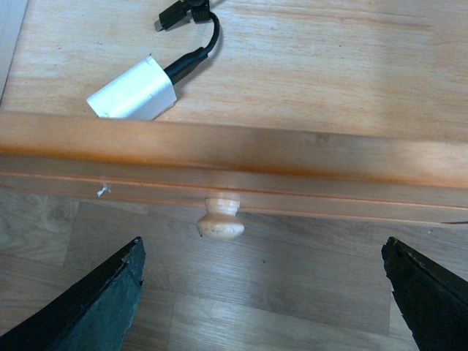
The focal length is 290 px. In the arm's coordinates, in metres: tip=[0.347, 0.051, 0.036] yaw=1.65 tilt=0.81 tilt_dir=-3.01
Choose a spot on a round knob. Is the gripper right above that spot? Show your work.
Round knob: pixel (221, 219)
Spot straight below the gripper: (250, 259)
Error right in the picture ≈ -0.016 m
Error up in the picture ≈ 0.014 m
Picture right, in the arm's axes = (cos(yaw), sin(yaw)) = (cos(1.65), sin(1.65)) = (-0.079, 0.997)
Picture up, in the arm's axes = (-sin(yaw), cos(yaw)) = (-0.997, -0.079)
Move = error right × picture right + error up × picture up = -0.016 × (-0.079, 0.997) + 0.014 × (-0.997, -0.079) = (-0.013, -0.017) m
Goal = tip + move = (0.347, 0.051) + (-0.013, -0.017) = (0.334, 0.034) m
Length of the move = √((-0.013)² + (-0.017)²) = 0.021 m
Lined up (within 0.02 m)? 0.021 ≥ 0.02, so no
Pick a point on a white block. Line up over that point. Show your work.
White block: pixel (136, 92)
Spot straight below the gripper: (250, 259)
Error right in the picture ≈ -0.067 m
Error up in the picture ≈ 0.087 m
Picture right, in the arm's axes = (cos(yaw), sin(yaw)) = (cos(1.65), sin(1.65)) = (-0.079, 0.997)
Picture up, in the arm's axes = (-sin(yaw), cos(yaw)) = (-0.997, -0.079)
Move = error right × picture right + error up × picture up = -0.067 × (-0.079, 0.997) + 0.087 × (-0.997, -0.079) = (-0.081, -0.074) m
Goal = tip + move = (0.347, 0.051) + (-0.081, -0.074) = (0.266, -0.023) m
Length of the move = √((-0.081)² + (-0.074)²) = 0.110 m
Lined up to begin with (within 0.02 m)? 0.110 ≥ 0.02, so no
